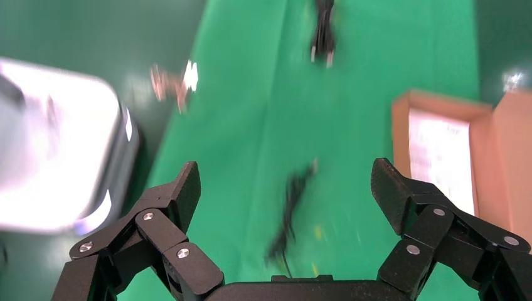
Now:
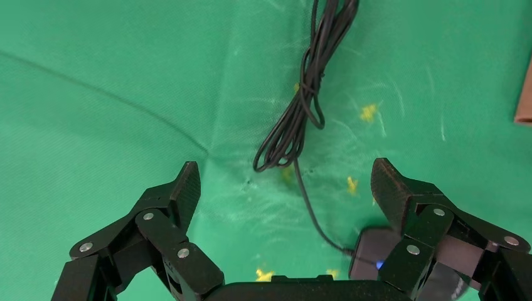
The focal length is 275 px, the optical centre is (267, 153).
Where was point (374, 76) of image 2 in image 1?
[317, 208]
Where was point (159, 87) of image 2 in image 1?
[223, 216]
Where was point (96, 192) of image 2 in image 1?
hidden
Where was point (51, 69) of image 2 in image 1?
hidden
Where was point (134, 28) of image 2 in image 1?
[215, 193]
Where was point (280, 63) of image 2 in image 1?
[273, 204]
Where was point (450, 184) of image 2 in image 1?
[367, 261]
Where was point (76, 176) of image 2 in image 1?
hidden
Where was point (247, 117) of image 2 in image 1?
[260, 228]
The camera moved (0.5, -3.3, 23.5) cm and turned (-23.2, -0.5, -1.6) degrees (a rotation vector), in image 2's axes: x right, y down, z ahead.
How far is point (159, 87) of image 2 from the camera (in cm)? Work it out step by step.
Same point in image 1: (223, 216)
Lens distortion: small
With the camera's turn undone = (223, 216) rotated by (23.2, 0.5, 1.6) degrees = (226, 102)
Shift in x = 226 - 159 = 67 px
Pixels from centre = 226 - 267 = -41 px
Depth = (focal length · move right - pixels from centre · move ahead) / shift = (275 · 0.5 - (-41) · 23.5) / 67 = (137.5 - (-963.5)) / 67 = 1101 / 67 = 16.4 cm
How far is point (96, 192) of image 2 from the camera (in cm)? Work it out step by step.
Same point in image 1: hidden, so can't triangulate
Depth ≈ 16.9 cm
